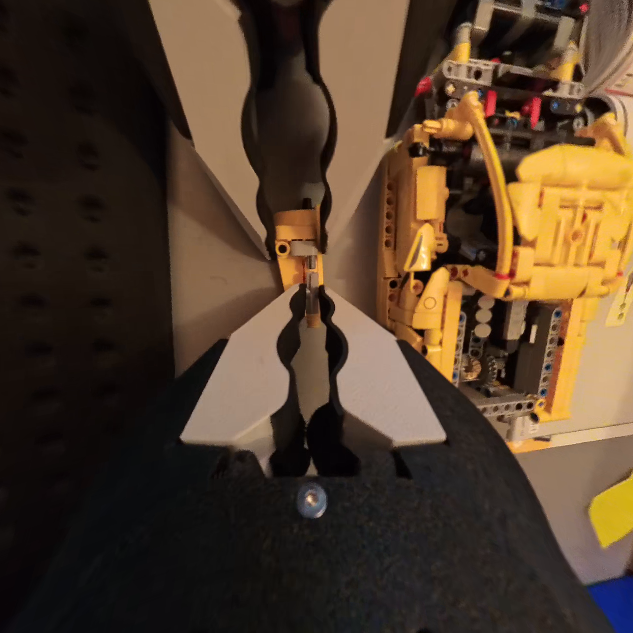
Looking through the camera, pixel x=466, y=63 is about one hundred thirty millimetres away.
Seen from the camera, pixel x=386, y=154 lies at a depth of one hundred fifty-one millimetres.
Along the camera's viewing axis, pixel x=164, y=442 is sixty-three millimetres out.
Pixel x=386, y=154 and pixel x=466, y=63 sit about fifty-one millimetres from each other.
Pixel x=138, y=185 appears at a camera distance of one hundred twenty-three millimetres.
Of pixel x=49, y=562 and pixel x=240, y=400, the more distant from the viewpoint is pixel x=49, y=562.
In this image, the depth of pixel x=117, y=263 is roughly one hundred twenty-three millimetres.
